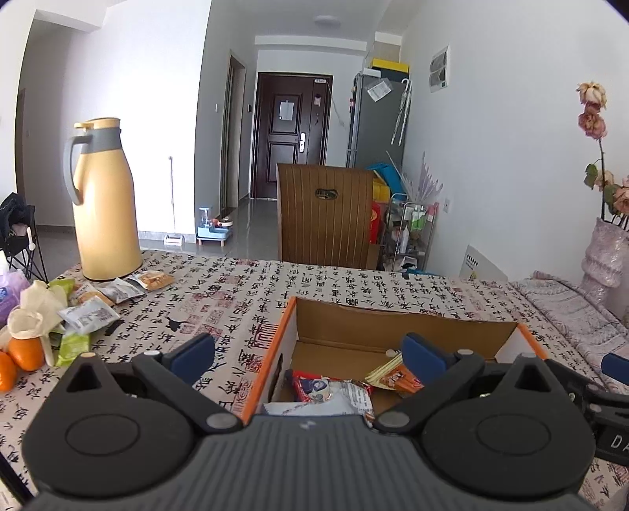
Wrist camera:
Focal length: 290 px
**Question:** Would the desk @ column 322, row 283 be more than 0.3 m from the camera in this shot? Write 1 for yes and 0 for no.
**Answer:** 1

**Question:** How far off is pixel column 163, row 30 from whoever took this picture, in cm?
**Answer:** 181.2 cm

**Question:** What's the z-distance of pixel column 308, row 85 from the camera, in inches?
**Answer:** 153.1 in

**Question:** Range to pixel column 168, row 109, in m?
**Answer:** 2.151 m

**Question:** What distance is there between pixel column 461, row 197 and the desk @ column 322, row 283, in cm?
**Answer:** 138.6 cm

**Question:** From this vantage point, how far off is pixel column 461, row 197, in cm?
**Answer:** 154.0 cm

